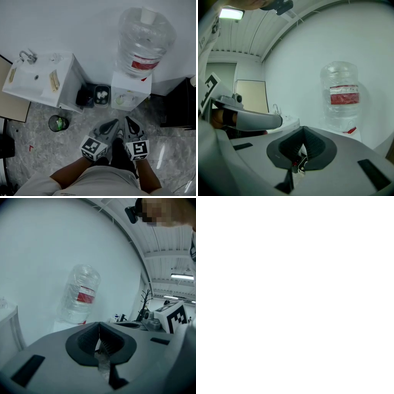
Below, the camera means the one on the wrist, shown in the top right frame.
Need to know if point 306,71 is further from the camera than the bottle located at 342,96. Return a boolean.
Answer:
true
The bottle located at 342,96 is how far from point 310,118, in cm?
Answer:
It's about 51 centimetres.
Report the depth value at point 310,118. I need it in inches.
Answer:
About 26 inches.
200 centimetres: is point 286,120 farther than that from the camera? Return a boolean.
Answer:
false
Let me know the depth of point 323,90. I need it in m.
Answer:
Its depth is about 0.34 metres.
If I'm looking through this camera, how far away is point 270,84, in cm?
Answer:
147 centimetres.
